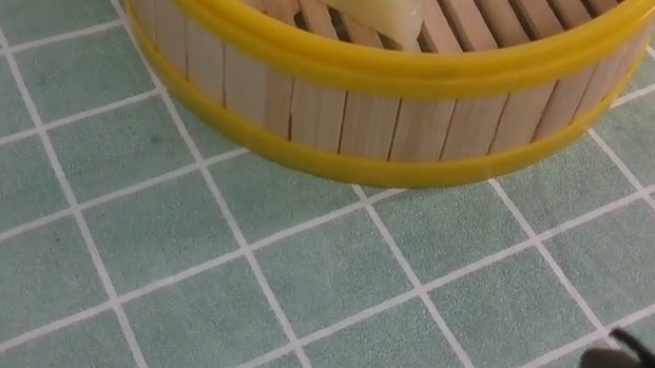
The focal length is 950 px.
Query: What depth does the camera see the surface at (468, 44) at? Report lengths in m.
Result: Estimated at 0.366 m.
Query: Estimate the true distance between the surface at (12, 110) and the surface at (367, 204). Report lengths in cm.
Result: Around 14.0 cm, point to point.
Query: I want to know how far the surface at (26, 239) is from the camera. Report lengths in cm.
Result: It's 32.9 cm away.
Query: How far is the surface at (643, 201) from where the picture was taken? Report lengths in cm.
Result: About 36.9 cm from the camera.
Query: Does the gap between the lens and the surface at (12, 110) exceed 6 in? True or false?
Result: true
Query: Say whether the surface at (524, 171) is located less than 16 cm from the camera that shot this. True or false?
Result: false
